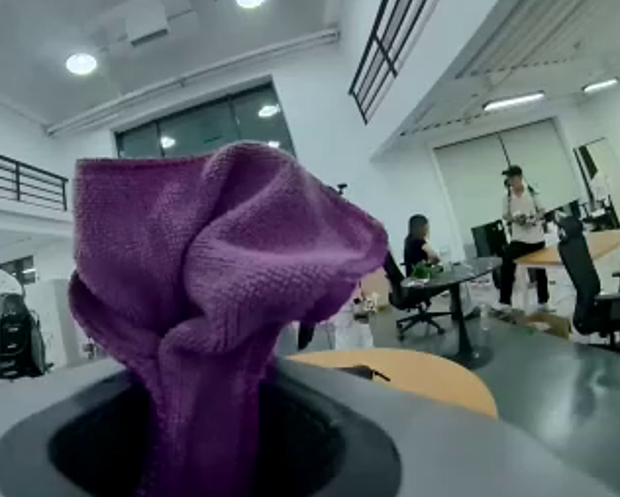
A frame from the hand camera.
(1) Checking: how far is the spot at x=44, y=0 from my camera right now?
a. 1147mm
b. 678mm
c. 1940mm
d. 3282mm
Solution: c. 1940mm
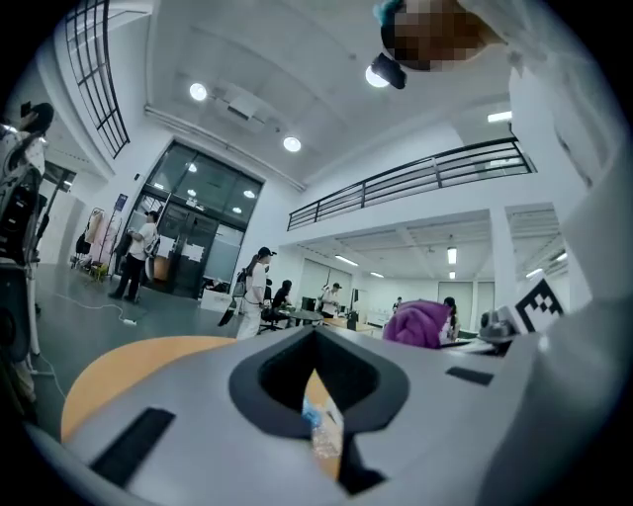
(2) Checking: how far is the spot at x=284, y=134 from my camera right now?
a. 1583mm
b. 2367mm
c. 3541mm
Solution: c. 3541mm
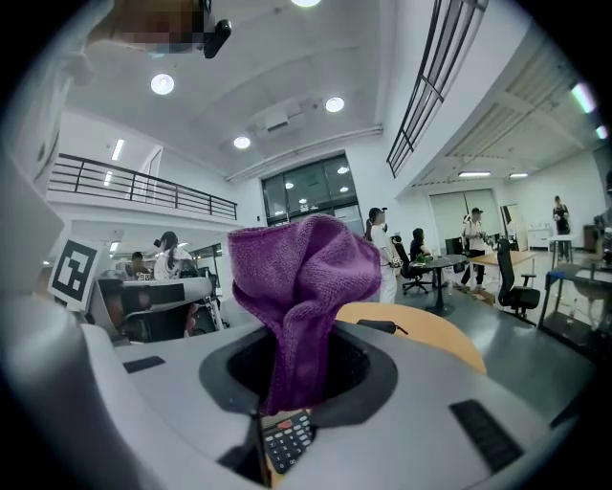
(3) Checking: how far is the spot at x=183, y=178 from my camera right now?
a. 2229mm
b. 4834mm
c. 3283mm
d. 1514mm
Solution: c. 3283mm
